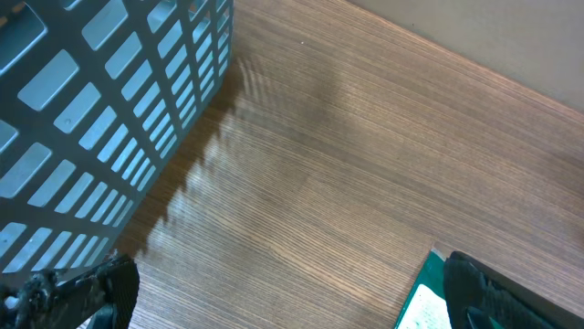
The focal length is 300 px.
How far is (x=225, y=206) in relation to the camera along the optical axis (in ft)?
1.063

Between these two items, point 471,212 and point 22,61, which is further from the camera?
point 471,212

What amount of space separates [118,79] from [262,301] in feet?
0.773

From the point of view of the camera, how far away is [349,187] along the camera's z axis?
1.145 ft

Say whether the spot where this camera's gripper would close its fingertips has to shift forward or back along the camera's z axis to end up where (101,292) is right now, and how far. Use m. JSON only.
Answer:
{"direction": "back", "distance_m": 0.020}

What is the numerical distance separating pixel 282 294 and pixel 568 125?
46.4 centimetres

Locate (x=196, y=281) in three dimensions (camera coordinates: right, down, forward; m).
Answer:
(-0.097, 0.116, 0.295)

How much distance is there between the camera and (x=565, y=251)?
0.353m

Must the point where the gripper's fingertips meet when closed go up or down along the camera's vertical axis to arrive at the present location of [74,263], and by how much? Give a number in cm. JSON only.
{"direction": "down", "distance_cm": 3.9}

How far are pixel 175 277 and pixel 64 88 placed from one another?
218 mm

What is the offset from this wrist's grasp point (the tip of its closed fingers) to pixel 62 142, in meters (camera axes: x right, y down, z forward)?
(-0.115, -0.045, 0.052)

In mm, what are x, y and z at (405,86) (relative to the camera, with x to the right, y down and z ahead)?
(156, -110, 411)

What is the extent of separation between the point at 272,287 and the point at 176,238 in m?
0.111

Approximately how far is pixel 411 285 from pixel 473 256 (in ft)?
0.278

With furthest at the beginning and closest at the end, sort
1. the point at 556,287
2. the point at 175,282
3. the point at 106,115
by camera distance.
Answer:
1. the point at 556,287
2. the point at 175,282
3. the point at 106,115

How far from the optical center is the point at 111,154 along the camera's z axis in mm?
193

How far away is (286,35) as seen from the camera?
1.374ft

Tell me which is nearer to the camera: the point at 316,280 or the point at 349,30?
the point at 316,280

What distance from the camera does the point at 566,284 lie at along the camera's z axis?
339 mm

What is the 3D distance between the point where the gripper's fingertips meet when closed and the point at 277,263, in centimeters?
22.6

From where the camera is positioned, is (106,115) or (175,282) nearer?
(106,115)

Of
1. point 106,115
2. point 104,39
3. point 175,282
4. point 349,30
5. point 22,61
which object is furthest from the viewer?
point 349,30

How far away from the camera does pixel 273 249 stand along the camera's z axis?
314mm

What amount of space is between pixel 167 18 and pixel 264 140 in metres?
0.191

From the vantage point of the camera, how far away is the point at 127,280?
87 millimetres

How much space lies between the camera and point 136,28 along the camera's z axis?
0.526ft

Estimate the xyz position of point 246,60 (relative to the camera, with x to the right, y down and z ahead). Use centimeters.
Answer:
(-6.2, -13.9, 39.5)
